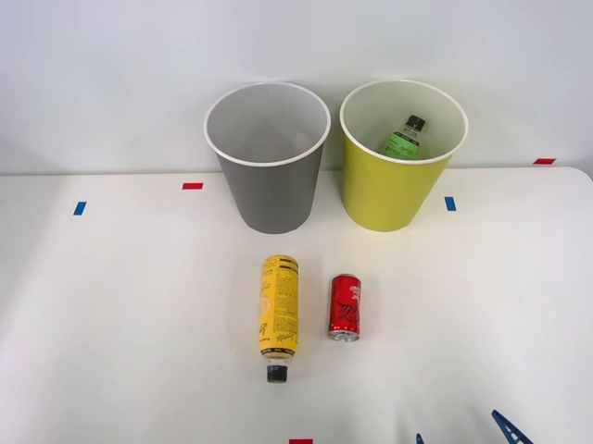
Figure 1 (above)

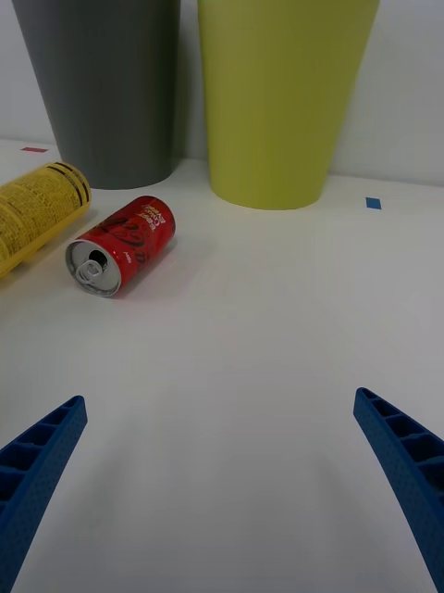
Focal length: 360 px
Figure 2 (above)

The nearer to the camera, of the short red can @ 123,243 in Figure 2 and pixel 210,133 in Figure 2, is the short red can @ 123,243 in Figure 2.
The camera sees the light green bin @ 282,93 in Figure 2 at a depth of 37 cm.
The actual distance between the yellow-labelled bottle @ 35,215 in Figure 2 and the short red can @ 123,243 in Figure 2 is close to 10 cm.
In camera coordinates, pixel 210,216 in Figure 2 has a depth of 44 cm.
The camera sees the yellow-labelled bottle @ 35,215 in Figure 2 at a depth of 33 cm.
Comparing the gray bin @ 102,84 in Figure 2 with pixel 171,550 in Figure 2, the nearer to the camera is pixel 171,550 in Figure 2.
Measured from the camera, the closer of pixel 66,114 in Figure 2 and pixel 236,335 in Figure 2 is pixel 236,335 in Figure 2.
